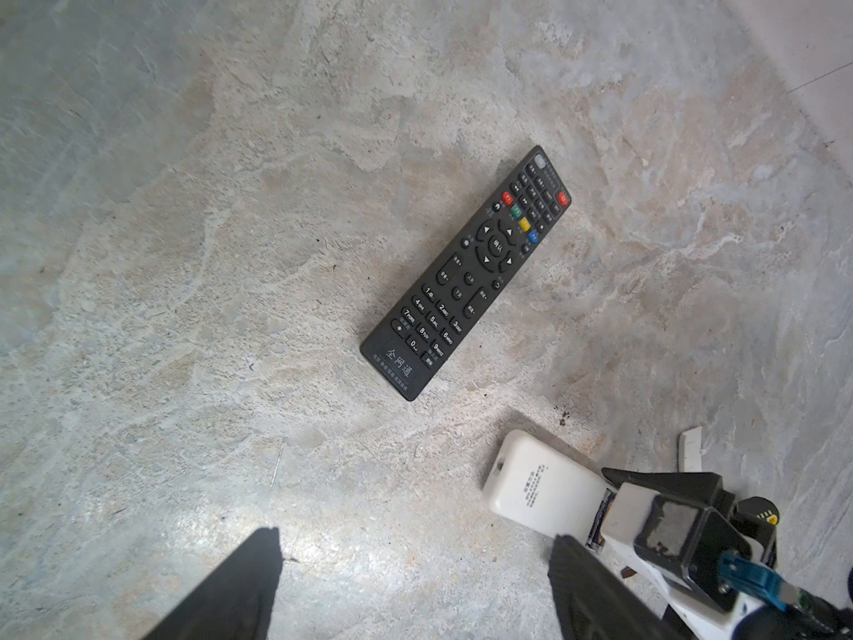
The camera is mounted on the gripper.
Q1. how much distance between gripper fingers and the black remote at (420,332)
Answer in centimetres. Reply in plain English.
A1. I estimate 12.7 cm.

